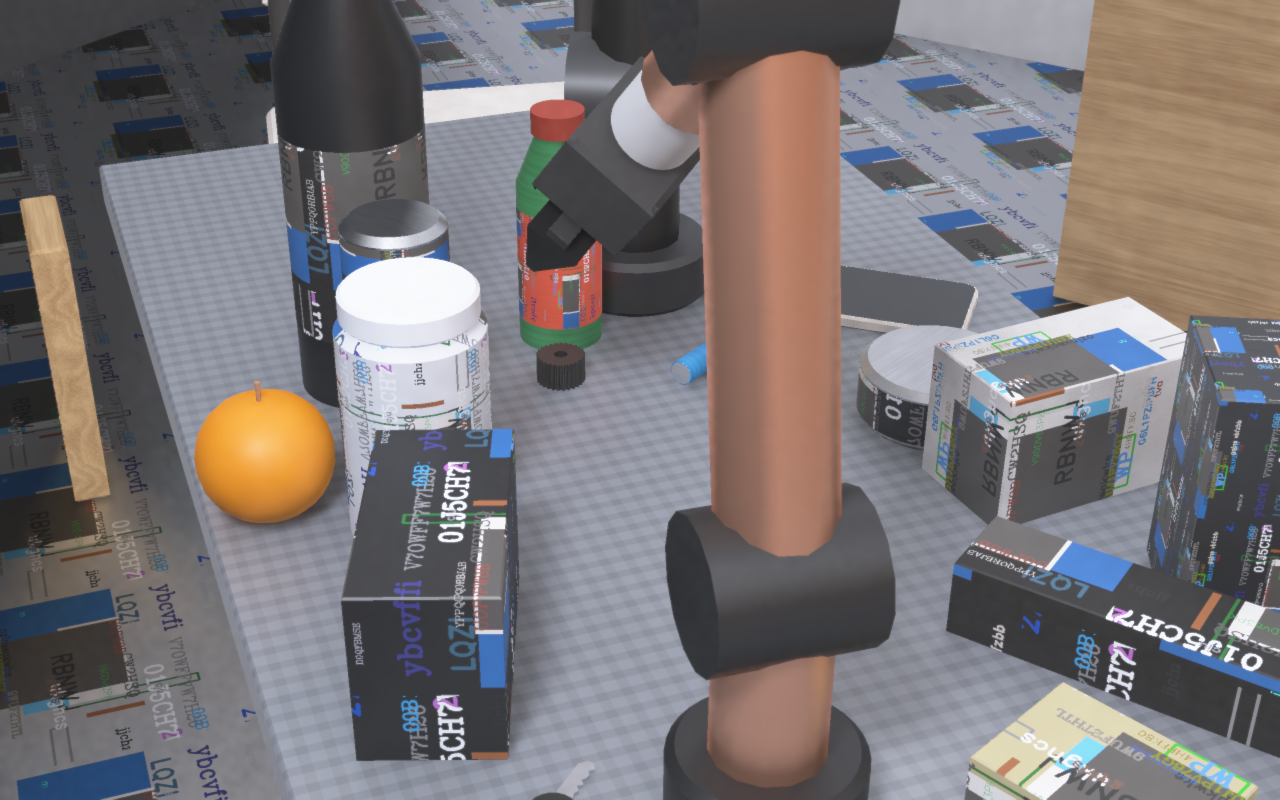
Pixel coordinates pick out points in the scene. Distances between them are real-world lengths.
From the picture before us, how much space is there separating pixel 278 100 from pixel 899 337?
13.85 inches

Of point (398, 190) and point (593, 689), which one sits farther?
point (398, 190)

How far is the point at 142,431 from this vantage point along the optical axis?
2425 mm

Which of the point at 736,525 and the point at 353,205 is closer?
the point at 736,525

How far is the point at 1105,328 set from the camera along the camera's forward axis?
35.11 inches

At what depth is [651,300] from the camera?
104.9 cm

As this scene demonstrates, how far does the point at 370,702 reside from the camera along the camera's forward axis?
2.310ft

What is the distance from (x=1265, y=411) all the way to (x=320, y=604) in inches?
16.60

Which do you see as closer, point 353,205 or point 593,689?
point 593,689

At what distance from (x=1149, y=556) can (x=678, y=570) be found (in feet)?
1.01

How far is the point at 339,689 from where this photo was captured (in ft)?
2.49

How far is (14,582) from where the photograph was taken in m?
2.12

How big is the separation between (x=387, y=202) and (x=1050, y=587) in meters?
0.37

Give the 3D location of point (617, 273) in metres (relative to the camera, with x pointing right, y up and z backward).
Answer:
(-0.013, 0.074, -1.040)

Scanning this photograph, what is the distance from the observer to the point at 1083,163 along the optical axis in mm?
2669

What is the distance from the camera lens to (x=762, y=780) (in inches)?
25.85

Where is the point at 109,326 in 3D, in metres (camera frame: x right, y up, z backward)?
(-0.807, 0.112, -2.688)
